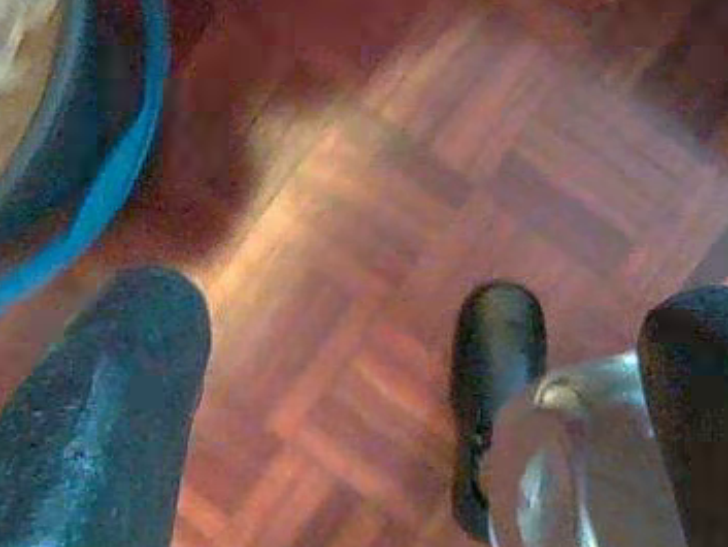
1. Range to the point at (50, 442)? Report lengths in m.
0.064 m.
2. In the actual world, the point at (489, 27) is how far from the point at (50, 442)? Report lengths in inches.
24.8 in.
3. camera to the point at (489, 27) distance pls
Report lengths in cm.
64.8 cm.
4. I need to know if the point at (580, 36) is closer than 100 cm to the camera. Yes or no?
Yes.
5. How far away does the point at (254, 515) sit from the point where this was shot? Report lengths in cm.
65.2 cm.
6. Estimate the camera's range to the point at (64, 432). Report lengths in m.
0.065 m.
